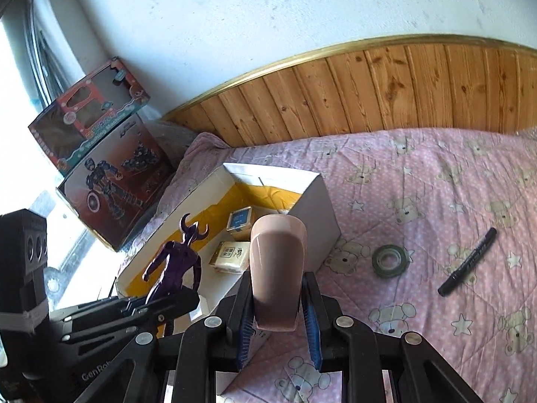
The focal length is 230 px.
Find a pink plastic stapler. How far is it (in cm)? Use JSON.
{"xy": [277, 264], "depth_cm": 9.4}
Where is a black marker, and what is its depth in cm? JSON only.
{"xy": [469, 261], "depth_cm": 21.1}
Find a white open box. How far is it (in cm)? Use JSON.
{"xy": [317, 205], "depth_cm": 28.3}
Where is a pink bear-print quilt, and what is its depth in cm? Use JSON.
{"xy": [445, 175], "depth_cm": 32.2}
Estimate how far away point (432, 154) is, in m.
0.364
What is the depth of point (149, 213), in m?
0.738
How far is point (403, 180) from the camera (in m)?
0.364
